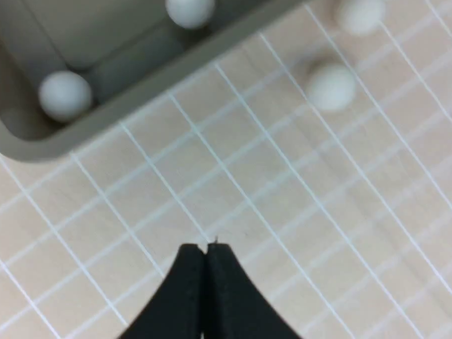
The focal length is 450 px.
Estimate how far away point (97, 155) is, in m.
0.373
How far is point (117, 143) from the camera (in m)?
0.375
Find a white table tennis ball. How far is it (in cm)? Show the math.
Location: (184, 16)
Edges: (166, 4), (215, 4)
Size in pixels = 215 - 166 = 49 px
Real size ≈ 3.9 cm
Distance = focal length · real size / size in pixels = 450 · 3.9 / 49 = 35.8 cm
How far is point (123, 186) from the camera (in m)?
0.373
